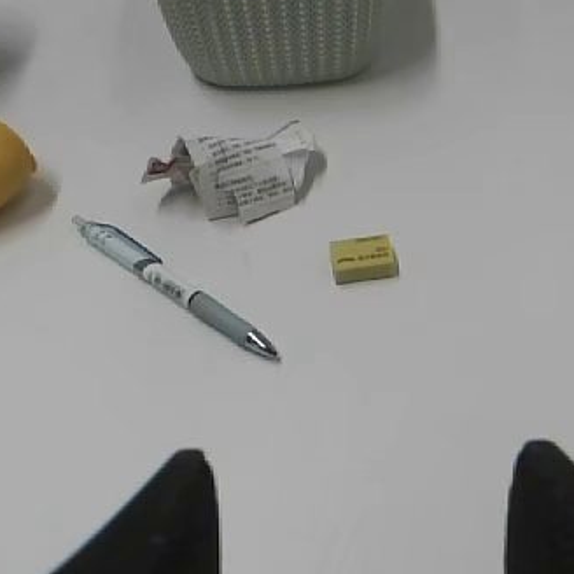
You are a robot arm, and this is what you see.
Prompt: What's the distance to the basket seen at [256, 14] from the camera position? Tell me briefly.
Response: I'd estimate 0.487 m.

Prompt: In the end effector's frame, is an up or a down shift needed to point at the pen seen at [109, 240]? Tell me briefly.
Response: Move the gripper down.

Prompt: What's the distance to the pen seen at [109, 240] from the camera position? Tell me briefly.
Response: I'd estimate 0.454 m.

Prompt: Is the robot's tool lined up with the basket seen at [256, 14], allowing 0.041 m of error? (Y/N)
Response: N.

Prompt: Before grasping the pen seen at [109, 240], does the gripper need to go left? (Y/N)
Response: Y.

